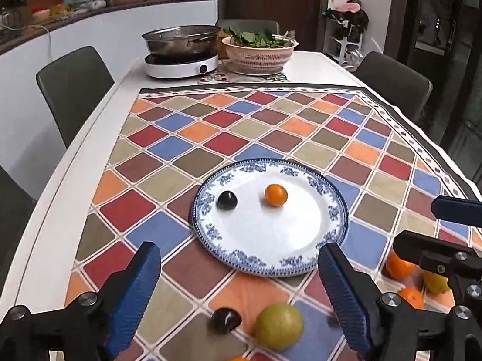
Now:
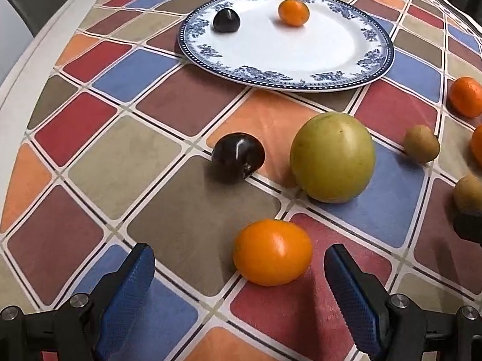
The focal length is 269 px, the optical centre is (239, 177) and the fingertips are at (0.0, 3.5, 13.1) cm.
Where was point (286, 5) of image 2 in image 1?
[271, 189]
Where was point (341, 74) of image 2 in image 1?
[301, 258]
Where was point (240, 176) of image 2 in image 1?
[227, 330]
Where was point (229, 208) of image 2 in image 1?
[219, 347]
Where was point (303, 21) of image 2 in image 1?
[282, 202]
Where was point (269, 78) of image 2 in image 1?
[251, 263]
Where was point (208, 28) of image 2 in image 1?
[214, 204]
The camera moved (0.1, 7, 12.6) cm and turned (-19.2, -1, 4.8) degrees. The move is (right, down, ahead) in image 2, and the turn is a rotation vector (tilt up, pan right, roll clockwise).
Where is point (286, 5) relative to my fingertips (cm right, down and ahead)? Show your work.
Same point in image 1: (271, 189)
Lens distortion: too large to triangulate
Depth by eye ~ 23.8 cm
Right of the camera ~ 5.0 cm
Down from the camera ~ -18.2 cm
From the fingertips = (right, down, depth) - fingertips = (5.0, -18.2, 23.8) - (0.0, 3.5, 13.1) = (5.0, -21.7, 10.7) cm
Between the fingers? no
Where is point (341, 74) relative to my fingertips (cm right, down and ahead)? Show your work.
Same point in image 1: (301, 258)
Lens distortion: too large to triangulate
Depth by eye ~ 19.6 cm
Right of the camera ~ 8.4 cm
Down from the camera ~ -8.4 cm
From the fingertips = (right, down, depth) - fingertips = (8.4, -8.4, 19.6) - (0.0, 3.5, 13.1) = (8.4, -11.9, 6.5) cm
Between the fingers? no
